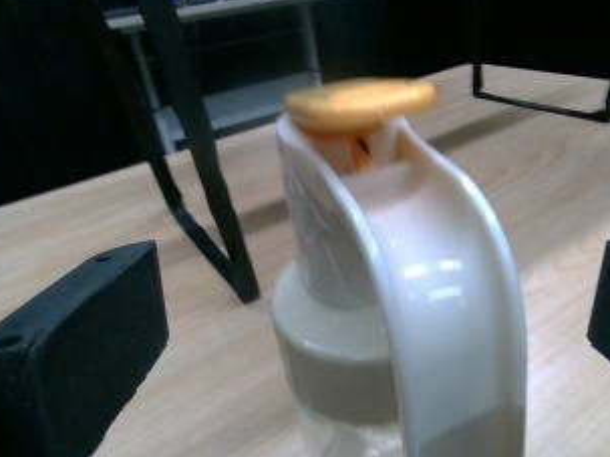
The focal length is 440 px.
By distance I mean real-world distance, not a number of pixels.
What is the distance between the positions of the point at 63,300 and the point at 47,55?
2107mm

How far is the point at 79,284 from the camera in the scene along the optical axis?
0.07 meters

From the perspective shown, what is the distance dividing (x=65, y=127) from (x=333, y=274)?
2123 millimetres

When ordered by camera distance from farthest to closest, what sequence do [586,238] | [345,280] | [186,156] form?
[186,156], [586,238], [345,280]

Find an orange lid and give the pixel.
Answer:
(361, 99)

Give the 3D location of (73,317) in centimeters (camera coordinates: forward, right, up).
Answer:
(6.5, -3.4, -1.3)

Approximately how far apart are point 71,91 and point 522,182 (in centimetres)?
197.6

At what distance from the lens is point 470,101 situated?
0.60 meters

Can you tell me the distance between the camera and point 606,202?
336mm

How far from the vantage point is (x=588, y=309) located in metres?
0.24

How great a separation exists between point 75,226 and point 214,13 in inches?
50.08

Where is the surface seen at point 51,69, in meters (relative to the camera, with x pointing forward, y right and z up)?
(1.819, -1.024, 0.645)

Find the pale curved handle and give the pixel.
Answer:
(449,323)

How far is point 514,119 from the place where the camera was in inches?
20.34

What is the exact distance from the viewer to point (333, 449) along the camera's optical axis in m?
0.19

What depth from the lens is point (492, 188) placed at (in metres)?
0.38

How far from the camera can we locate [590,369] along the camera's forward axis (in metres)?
0.21

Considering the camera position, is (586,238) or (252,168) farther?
(252,168)

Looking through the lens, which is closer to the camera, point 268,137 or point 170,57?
point 170,57
